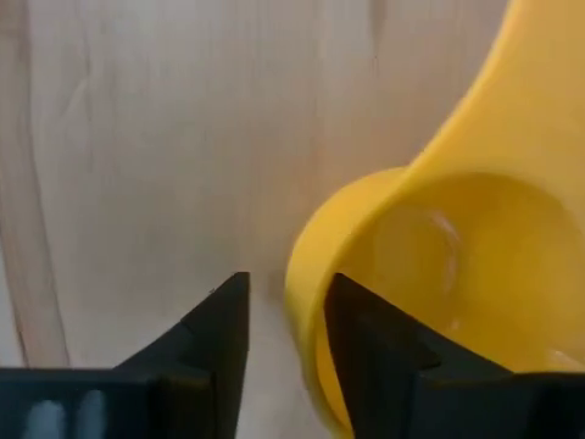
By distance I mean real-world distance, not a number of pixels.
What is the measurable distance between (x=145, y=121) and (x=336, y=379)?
8.4 centimetres

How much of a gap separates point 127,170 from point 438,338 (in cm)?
8.3

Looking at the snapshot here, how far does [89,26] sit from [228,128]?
42mm

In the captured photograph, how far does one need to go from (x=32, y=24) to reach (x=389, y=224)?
106mm

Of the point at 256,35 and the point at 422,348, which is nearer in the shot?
the point at 422,348

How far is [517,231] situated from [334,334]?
0.167 ft

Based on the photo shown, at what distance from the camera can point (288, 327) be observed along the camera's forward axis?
0.122 meters

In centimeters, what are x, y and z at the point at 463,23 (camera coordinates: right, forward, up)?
(4.9, 11.9, 5.7)

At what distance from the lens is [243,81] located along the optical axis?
10.6 cm

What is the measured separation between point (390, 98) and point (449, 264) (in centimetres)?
5.1

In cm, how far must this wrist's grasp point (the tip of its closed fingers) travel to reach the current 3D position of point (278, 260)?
1.2

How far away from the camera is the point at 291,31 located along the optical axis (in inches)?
4.20

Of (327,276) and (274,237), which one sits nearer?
(327,276)

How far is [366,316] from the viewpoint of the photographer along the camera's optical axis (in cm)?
8.1

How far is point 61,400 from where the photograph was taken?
0.033m

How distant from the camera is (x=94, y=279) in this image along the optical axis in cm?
10.5

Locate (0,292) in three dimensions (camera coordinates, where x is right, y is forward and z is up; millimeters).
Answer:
(-79, 99, -20)

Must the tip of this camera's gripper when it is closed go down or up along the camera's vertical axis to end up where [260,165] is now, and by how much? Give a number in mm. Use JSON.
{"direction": "up", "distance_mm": 35}

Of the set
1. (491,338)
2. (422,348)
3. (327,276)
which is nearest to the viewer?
(422,348)

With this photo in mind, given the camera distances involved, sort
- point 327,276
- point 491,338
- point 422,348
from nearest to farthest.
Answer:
point 422,348 → point 327,276 → point 491,338

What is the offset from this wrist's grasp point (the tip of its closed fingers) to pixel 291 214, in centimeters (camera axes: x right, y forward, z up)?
(0.0, 0.6, 2.2)

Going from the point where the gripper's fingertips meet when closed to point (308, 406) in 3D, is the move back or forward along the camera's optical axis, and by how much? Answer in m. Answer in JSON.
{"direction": "forward", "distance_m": 0.020}

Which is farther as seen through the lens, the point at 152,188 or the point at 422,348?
the point at 152,188

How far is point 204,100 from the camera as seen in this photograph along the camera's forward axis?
0.341 ft

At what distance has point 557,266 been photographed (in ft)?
0.322

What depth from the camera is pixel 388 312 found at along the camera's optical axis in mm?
83

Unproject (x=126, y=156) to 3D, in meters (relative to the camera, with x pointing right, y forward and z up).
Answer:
(-0.044, 0.101, 0.017)
